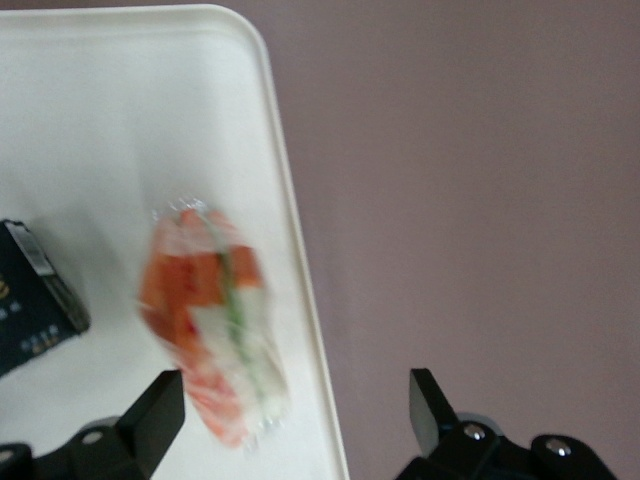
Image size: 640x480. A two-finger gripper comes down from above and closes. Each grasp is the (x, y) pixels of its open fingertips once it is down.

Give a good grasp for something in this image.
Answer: [[126, 328], [276, 321]]

